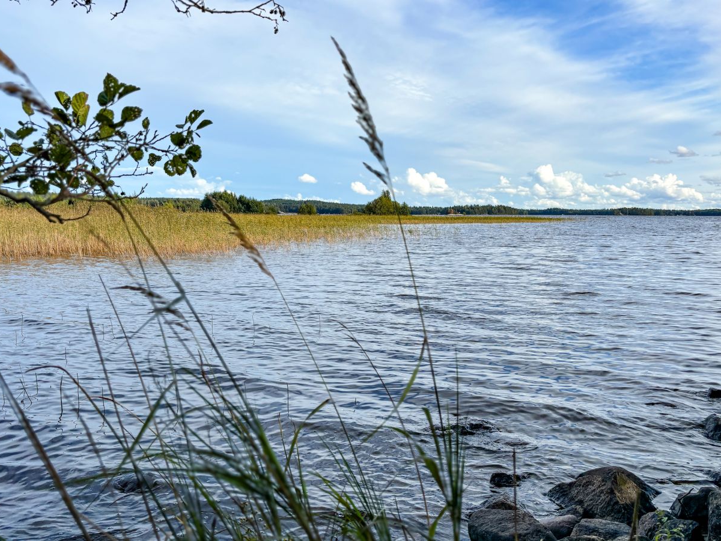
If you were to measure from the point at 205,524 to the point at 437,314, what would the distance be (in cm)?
780

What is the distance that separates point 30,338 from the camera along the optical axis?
27.6 feet

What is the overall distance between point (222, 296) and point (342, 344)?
5025 millimetres

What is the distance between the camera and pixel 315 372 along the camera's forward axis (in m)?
6.99

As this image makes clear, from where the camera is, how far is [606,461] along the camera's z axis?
4687 mm

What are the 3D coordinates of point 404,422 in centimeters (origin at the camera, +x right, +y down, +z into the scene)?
(41, 141, 535)

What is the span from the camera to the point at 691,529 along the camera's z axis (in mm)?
3431

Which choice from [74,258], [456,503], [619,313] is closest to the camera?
[456,503]

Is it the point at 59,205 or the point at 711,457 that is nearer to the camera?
the point at 711,457

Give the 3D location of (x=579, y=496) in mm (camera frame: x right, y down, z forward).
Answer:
(1508, 1558, 3977)

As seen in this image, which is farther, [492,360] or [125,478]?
[492,360]

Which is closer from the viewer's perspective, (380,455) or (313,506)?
(313,506)

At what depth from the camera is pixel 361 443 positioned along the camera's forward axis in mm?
4700

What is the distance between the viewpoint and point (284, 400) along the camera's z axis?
5.84 metres

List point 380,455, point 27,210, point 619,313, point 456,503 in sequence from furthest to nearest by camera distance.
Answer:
point 27,210 > point 619,313 > point 380,455 > point 456,503

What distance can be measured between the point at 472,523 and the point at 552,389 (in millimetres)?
3296

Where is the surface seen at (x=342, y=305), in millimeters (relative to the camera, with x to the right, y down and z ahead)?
(-373, 715, 11692)

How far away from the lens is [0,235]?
63.7ft

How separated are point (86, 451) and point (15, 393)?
193 centimetres

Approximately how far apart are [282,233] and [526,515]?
27.6m

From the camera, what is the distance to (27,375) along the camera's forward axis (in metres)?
6.60

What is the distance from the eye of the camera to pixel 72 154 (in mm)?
2319

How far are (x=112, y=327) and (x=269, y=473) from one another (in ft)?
25.6
